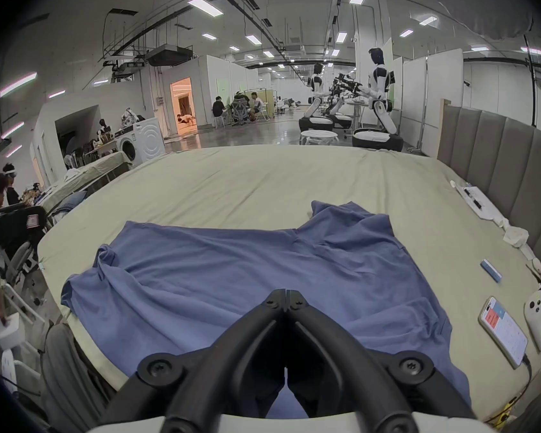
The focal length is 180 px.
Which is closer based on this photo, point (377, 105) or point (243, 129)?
point (377, 105)

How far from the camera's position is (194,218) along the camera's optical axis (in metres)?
0.42

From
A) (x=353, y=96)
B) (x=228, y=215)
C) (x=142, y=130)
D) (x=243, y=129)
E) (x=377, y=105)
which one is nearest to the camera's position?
(x=228, y=215)

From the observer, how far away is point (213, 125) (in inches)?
253.92

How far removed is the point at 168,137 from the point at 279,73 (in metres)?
5.18

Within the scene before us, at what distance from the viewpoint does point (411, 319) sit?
16.2 centimetres

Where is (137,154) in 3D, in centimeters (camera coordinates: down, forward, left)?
(-91.4, 219.5, 201.0)

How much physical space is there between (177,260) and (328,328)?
1.024 ft

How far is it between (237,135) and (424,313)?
5155mm

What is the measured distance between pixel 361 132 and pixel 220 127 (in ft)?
18.80

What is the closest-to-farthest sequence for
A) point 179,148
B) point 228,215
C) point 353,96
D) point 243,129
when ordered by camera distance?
point 228,215
point 353,96
point 179,148
point 243,129

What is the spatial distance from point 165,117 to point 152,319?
8.62 metres

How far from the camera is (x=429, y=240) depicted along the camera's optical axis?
0.916 ft

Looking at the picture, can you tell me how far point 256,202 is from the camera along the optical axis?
46.1 cm

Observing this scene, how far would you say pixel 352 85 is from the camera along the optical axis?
66.88 inches

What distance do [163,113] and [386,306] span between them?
8787 mm

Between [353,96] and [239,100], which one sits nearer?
[353,96]

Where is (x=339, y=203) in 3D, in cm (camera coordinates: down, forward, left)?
(-3.1, 42.4, -16.8)

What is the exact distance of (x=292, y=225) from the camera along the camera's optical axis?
37.3 centimetres

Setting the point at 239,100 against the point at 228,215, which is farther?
the point at 239,100

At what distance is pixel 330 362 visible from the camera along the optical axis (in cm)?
5.1

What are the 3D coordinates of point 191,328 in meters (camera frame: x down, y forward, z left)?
(0.145, 0.196, 0.105)

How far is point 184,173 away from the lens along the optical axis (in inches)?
29.09
